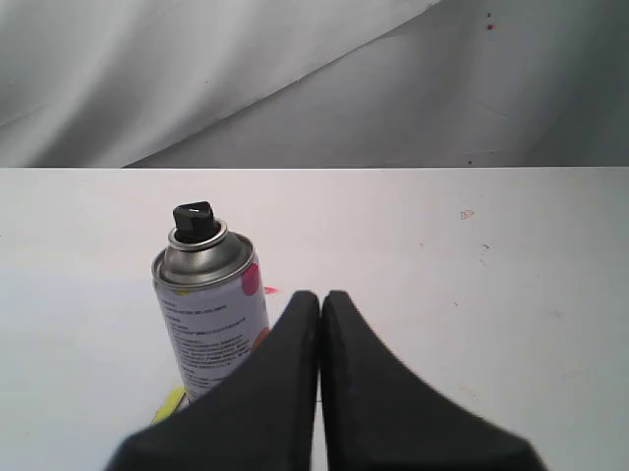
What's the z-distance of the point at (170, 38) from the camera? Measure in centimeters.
91.5
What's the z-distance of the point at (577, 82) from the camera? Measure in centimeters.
86.7
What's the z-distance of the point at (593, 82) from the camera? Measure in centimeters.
86.4
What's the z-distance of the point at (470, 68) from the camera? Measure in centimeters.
88.4
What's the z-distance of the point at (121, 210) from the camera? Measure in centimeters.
63.8
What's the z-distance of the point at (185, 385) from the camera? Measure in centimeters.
30.8
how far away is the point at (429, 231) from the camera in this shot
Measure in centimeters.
52.9
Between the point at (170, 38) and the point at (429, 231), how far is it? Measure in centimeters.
65.4
